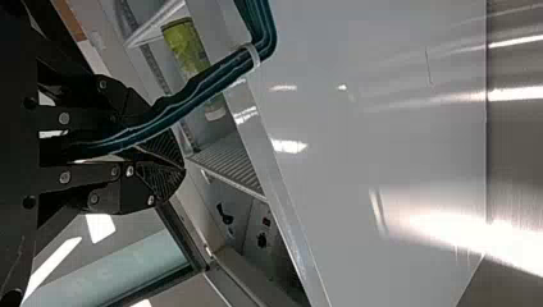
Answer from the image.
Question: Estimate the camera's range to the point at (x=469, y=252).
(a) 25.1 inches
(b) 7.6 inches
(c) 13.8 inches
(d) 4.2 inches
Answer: a

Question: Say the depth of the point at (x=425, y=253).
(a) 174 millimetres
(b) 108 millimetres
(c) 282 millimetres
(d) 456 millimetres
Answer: d

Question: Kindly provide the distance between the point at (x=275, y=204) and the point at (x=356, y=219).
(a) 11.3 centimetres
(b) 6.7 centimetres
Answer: a

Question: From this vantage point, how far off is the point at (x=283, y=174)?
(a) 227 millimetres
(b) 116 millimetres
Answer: a

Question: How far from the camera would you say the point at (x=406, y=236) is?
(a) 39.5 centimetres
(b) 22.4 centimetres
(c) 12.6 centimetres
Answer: a

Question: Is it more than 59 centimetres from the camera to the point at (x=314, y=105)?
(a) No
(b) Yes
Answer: a

